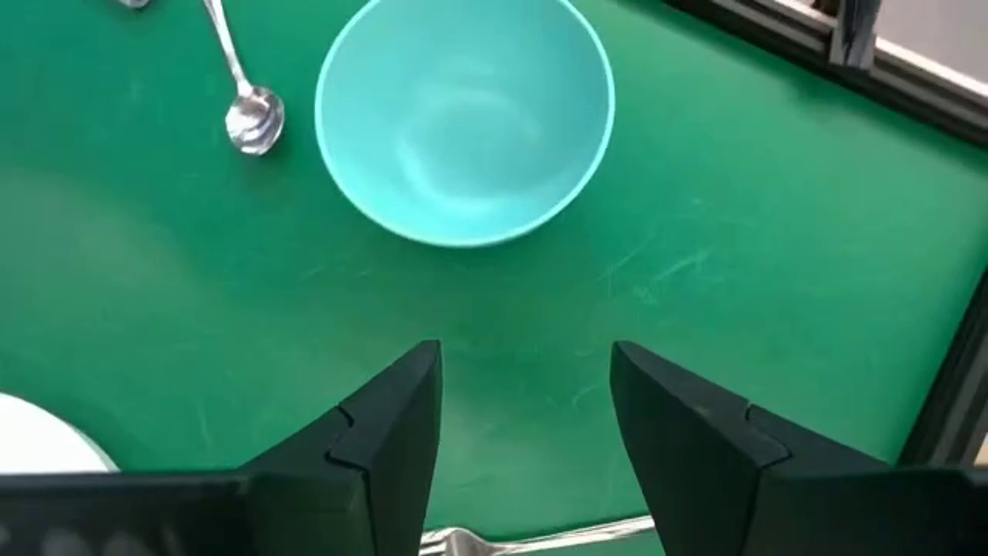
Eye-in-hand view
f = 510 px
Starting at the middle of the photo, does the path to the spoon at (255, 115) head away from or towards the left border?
towards
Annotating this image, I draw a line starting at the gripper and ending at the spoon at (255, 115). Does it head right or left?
left
